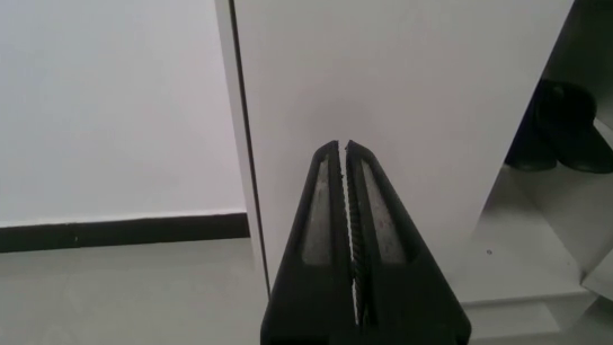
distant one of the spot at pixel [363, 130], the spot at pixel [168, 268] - The spot at pixel [168, 268].
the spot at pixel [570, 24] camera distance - 496 millimetres.
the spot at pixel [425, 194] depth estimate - 333 millimetres.
